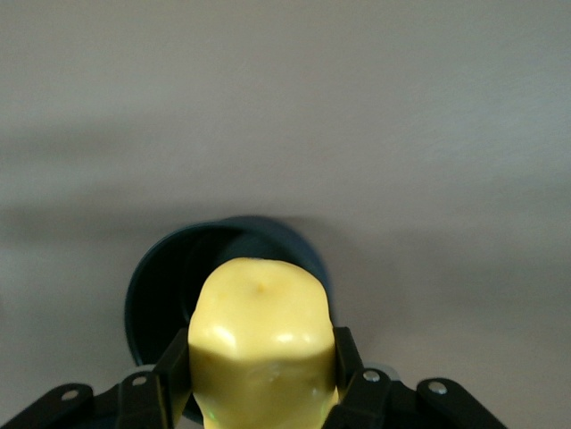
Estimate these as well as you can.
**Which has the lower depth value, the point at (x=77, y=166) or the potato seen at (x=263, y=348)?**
The potato seen at (x=263, y=348)

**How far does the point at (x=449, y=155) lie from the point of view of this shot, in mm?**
301 mm

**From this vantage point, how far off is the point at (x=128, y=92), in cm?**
34.4 cm

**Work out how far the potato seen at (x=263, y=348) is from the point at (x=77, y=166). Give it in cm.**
33.0 cm

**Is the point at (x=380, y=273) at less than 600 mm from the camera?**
Yes

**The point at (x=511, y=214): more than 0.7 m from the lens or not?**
No

